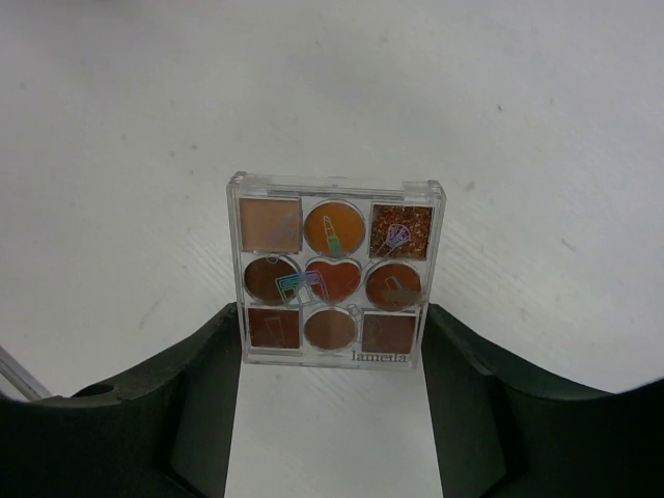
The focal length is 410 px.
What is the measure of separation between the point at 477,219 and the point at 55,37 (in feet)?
0.997

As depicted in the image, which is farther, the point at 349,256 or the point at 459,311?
the point at 459,311

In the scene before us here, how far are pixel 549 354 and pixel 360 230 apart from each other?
0.159 meters

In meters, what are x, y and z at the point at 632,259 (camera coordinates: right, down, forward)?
(0.161, 0.004, 0.219)

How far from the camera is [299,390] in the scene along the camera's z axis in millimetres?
242

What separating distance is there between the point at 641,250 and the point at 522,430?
0.208 meters

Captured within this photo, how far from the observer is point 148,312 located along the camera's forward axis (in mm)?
258

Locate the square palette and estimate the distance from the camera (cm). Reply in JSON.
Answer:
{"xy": [334, 272], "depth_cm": 13.4}

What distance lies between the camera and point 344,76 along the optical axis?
0.808 ft

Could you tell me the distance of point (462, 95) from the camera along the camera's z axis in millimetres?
236

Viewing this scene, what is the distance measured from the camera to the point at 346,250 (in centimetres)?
13.1

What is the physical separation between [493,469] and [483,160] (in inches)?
7.47

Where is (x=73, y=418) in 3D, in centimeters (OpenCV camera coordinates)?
(-3.2, 2.0, 4.9)

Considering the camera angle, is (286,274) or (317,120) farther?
(317,120)

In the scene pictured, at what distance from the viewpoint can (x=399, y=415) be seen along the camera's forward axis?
0.234 meters

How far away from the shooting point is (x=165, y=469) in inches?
2.96

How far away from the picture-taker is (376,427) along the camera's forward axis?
0.771 feet
